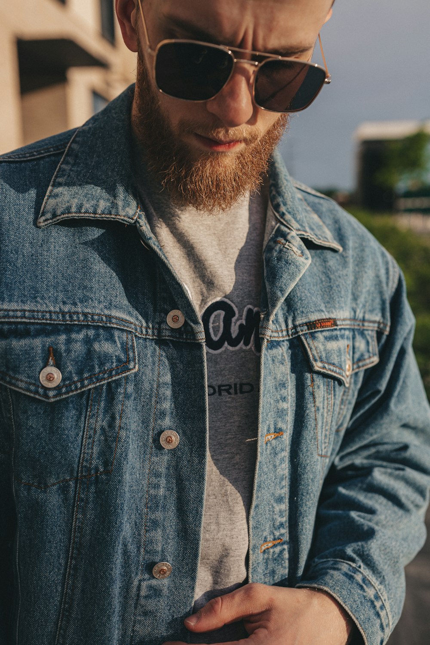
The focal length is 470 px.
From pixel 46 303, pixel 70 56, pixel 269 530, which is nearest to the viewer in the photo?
pixel 46 303

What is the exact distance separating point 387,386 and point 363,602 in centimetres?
68

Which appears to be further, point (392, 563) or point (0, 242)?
point (392, 563)

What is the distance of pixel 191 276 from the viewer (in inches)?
54.1

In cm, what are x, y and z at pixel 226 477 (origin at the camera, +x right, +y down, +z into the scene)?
(3, 45, 135)

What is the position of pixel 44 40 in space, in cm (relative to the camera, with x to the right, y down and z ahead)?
(-346, -572, 944)

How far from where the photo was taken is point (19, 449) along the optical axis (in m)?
1.18

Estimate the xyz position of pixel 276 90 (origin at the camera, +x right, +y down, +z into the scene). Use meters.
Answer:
(0.17, -0.63, 1.27)

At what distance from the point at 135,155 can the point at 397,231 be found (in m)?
9.30

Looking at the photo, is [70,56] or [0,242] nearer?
[0,242]

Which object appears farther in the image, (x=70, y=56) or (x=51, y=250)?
(x=70, y=56)

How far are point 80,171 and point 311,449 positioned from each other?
109cm

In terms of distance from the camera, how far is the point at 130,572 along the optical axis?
1256mm

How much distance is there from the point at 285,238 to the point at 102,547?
1027 millimetres

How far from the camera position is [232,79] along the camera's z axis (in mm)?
1212

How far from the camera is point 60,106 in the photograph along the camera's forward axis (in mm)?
11438

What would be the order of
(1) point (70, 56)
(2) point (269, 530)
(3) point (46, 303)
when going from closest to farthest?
(3) point (46, 303) → (2) point (269, 530) → (1) point (70, 56)

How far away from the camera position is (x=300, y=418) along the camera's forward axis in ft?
4.77

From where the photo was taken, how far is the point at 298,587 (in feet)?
4.64

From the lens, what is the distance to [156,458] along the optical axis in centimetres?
127

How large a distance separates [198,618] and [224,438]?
0.48 m

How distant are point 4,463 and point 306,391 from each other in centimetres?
89

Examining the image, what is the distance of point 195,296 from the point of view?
136cm
